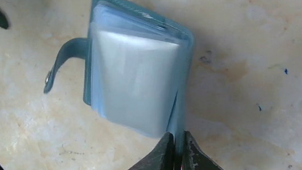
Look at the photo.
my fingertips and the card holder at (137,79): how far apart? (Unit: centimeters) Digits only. 4.7
